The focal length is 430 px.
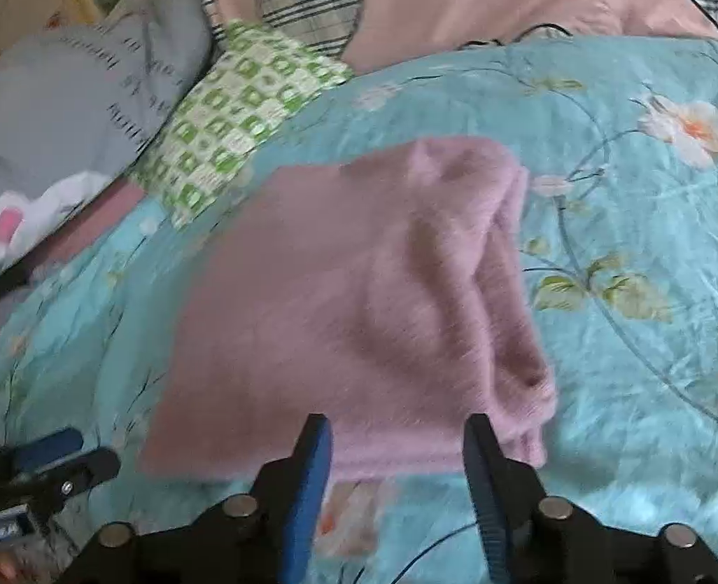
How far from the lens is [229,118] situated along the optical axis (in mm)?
615

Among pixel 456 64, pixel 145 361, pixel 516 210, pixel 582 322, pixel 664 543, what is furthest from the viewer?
pixel 456 64

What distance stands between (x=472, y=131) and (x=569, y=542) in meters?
0.402

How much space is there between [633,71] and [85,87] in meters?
0.734

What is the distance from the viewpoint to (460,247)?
0.673 feet

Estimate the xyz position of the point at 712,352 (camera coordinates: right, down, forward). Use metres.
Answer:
(0.181, 0.029, 0.167)

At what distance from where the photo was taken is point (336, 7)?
55.8cm

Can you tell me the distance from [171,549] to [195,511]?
18.4 centimetres

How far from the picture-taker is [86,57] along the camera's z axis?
52.9 centimetres

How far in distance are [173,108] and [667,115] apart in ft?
2.270

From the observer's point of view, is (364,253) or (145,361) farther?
(145,361)

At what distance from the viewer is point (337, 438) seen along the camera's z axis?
0.182 meters

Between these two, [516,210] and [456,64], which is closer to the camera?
[516,210]

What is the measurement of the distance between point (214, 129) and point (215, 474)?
0.554 meters

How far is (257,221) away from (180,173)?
0.369 meters

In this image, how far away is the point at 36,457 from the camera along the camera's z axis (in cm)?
22.1

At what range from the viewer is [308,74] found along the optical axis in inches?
24.55

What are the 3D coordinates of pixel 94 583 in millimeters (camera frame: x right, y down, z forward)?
(-49, 50, 53)

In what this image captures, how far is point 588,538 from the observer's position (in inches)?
2.33

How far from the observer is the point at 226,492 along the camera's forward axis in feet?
0.722

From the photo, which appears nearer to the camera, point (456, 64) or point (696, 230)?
point (696, 230)

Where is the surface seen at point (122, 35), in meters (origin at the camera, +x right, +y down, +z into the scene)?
(-0.429, -0.460, 0.589)

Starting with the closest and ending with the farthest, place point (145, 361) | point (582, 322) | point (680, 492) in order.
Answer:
point (680, 492), point (582, 322), point (145, 361)
